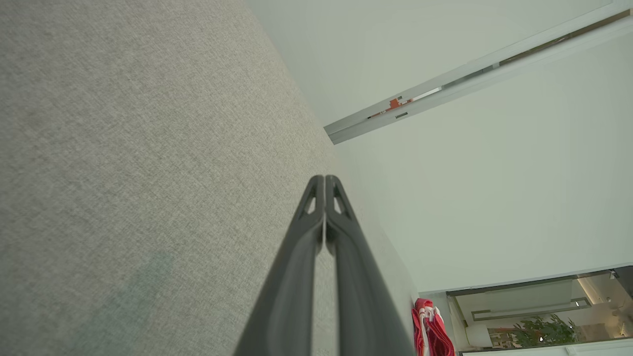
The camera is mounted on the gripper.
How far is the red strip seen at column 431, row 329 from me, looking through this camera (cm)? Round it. 53cm
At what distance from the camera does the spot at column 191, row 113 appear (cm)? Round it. 19cm
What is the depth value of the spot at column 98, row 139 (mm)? 132mm
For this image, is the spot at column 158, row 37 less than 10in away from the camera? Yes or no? yes
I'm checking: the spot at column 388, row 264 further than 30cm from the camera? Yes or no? yes
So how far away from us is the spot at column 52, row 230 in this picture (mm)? 107mm
